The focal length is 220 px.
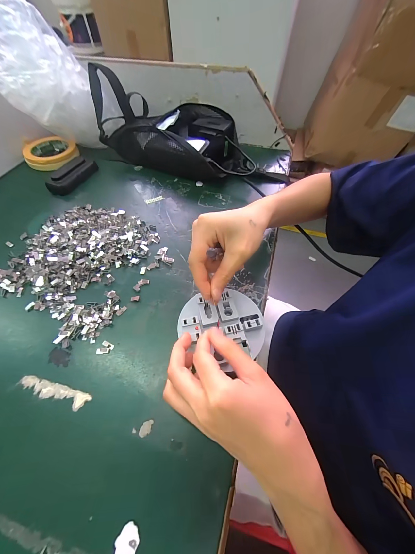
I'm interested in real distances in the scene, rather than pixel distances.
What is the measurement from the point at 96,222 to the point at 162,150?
19.6 cm

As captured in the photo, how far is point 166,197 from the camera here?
41.6 centimetres

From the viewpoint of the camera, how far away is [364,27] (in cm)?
95.2

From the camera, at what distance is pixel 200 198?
412 millimetres

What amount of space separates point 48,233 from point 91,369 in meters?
0.23

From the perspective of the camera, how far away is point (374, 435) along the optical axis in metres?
0.19

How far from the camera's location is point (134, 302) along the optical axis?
0.29 metres

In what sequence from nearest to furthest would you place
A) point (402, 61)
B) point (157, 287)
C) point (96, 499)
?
point (96, 499), point (157, 287), point (402, 61)

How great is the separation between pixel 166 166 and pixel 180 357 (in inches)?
15.43

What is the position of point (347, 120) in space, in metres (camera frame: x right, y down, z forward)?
(0.660, -0.736, 1.013)

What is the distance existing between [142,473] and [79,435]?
7.2 cm

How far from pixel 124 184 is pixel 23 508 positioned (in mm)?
468

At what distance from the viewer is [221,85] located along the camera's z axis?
44.3cm

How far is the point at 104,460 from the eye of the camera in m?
0.20

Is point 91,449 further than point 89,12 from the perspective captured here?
No

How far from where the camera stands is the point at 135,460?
201mm

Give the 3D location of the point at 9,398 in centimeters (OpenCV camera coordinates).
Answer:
(-20.8, 12.8, 22.7)

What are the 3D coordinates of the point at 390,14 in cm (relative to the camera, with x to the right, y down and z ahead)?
(68.2, -97.7, 80.1)

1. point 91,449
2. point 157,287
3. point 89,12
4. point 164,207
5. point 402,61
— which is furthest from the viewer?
point 89,12

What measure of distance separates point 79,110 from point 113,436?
558 mm

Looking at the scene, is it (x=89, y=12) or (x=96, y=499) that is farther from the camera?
(x=89, y=12)

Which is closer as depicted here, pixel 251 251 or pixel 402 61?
pixel 251 251

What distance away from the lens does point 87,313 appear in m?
0.28
